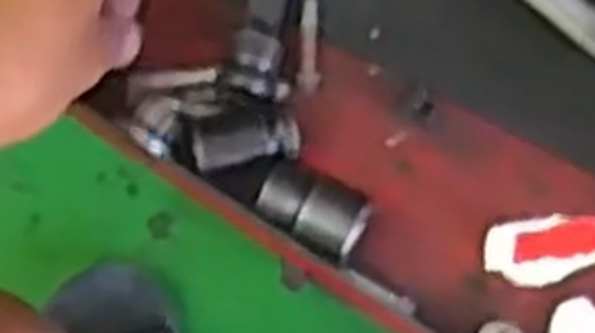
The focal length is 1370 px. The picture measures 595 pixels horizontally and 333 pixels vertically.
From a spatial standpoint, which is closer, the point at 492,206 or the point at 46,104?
the point at 46,104

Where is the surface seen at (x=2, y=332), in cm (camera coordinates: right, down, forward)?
(-11.2, 6.3, 51.9)

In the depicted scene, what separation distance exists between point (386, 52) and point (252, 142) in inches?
2.96

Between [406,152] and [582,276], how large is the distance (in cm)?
8.1

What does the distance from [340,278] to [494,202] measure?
69 millimetres

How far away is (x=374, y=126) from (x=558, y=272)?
0.09 metres

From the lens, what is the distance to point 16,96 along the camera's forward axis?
437 millimetres

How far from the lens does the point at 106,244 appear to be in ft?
3.44

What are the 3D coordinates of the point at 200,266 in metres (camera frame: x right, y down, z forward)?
(-0.072, 0.074, 1.023)

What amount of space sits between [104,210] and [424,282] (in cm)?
55.7

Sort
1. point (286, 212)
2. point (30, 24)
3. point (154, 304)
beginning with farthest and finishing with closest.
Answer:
point (154, 304), point (286, 212), point (30, 24)

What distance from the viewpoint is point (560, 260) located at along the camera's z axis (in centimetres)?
52.6

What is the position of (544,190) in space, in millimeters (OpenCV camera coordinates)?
(95, 9, 538)

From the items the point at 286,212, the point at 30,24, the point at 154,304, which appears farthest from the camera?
the point at 154,304

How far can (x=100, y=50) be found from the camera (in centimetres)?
49.3

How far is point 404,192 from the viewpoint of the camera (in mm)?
538

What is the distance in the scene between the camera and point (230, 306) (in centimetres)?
101.9

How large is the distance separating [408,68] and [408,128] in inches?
1.04

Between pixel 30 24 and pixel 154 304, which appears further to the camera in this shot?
pixel 154 304

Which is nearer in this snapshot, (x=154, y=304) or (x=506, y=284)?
(x=506, y=284)

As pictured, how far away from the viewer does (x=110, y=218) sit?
104.5 centimetres

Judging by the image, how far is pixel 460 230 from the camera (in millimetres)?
533

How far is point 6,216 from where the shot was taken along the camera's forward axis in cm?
103.1
